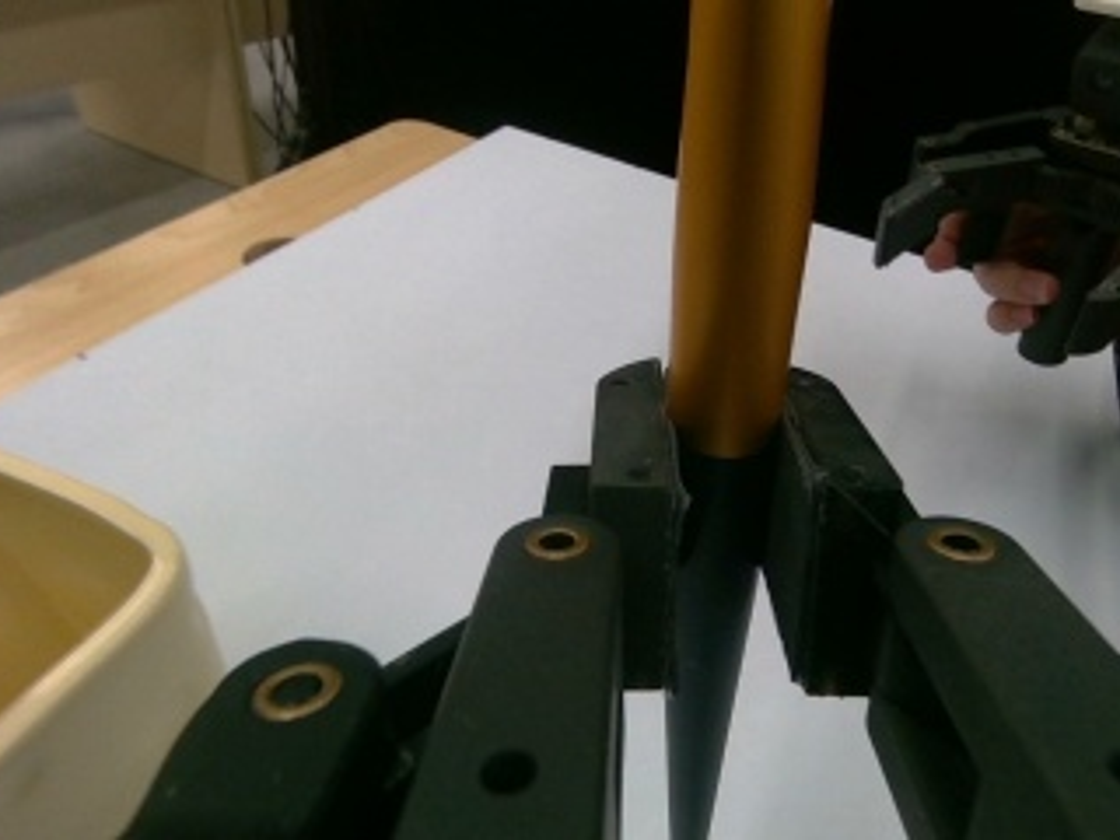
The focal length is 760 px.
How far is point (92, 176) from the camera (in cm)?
182.6
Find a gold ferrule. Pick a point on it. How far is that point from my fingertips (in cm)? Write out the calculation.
Where the fingertips would meet: pixel (702, 463), depth ≈ 11.2 cm
Gold ferrule: pixel (761, 40), depth ≈ 7.5 cm
Forward = object depth - fingertip depth = 7.5 - 11.2 = -3.7 cm
Right of the fingertips ≈ 0.2 cm
Down from the fingertips ≈ -4.4 cm
Straight-line distance = √(forward² + right² + down²) = √((-3.7)² + 0.2² + (-4.4)²) = 5.8 cm
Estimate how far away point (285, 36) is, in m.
1.727
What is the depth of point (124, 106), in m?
1.897
